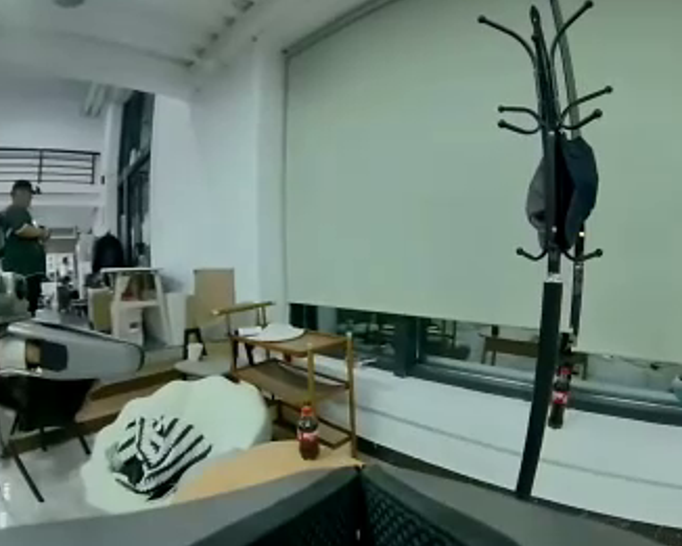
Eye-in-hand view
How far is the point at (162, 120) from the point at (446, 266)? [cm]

373.7 cm

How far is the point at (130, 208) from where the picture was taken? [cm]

552.6 cm

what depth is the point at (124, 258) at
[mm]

5540 mm

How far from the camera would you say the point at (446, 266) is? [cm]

146.3 cm

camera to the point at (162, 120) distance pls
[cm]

339.5 cm

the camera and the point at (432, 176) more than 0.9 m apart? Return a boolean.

true

